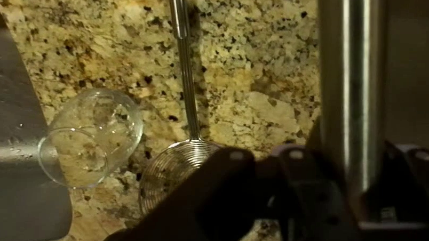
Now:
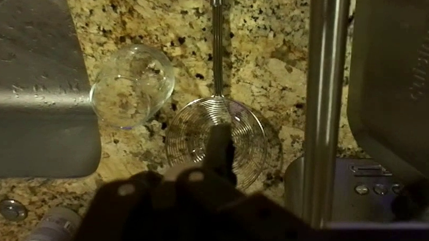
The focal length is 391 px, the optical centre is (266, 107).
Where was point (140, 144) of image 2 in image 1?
[114, 199]
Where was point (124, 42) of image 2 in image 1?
[84, 87]
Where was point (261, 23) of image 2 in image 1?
[236, 53]
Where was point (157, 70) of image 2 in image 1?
[124, 115]
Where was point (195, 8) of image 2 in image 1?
[160, 43]
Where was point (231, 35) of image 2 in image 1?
[204, 69]
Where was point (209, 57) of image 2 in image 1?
[181, 96]
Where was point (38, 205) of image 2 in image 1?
out of view
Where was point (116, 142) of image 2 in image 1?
[87, 198]
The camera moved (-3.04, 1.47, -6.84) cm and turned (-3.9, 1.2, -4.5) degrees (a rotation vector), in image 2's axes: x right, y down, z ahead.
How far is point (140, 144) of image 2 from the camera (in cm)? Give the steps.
In image 1: (114, 199)
Lens distortion: small
Without the rotation = (114, 199) rotated by (3.9, -1.2, 4.5) degrees = (101, 160)
Shift in x = 101 − 140 = -39 px
Pixels from centre = 101 − 266 = -165 px
Depth = (focal length × move right − pixels from centre × move ahead) / shift = (391 × (-3.04) − (-165) × (-6.84)) / (-39) = (-1188.64 − 1128.6) / (-39) = -2317.24 / (-39) = 59.4 cm
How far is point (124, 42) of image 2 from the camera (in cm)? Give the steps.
In image 1: (84, 87)
Lens distortion: small
Without the rotation = (84, 87) rotated by (3.9, -1.2, 4.5) degrees = (76, 45)
Shift in x = 76 − 124 = -48 px
Pixels from centre = 76 − 266 = -190 px
Depth = (focal length × move right − pixels from centre × move ahead) / shift = (391 × (-3.04) − (-190) × (-6.84)) / (-48) = (-1188.64 − 1299.6) / (-48) = -2488.24 / (-48) = 51.8 cm
